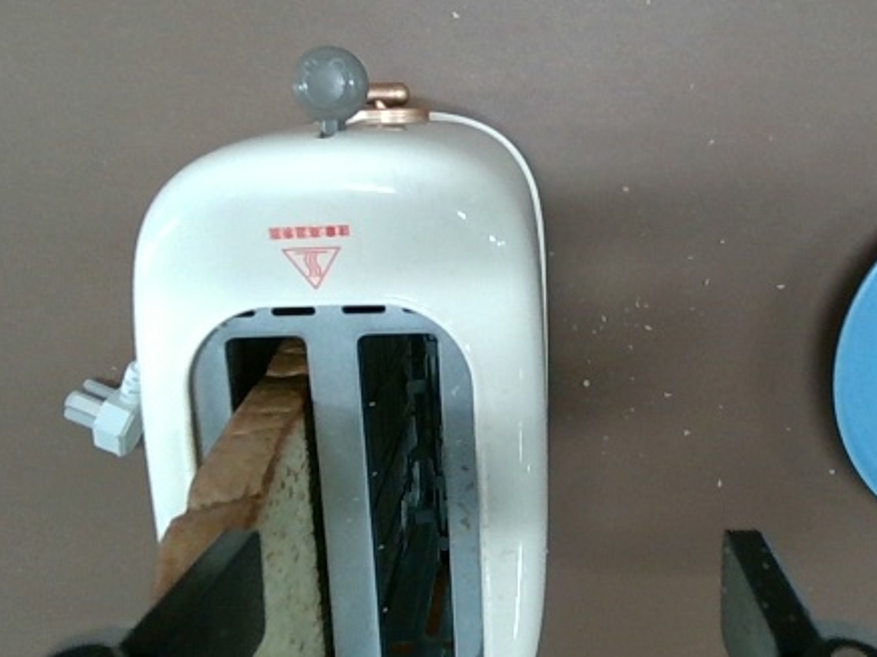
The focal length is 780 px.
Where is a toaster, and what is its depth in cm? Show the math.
Position in the image: (370, 234)
Opposite edges: (139, 385), (544, 385)
Size in the image = 544 - 139 = 405 px
Actual size ≈ 12.9 cm
Distance = focal length * actual size / size in the image = 780 * 12.9 / 405 = 24.8 cm
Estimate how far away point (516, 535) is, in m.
0.257
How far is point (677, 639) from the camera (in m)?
0.450
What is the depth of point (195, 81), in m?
0.379
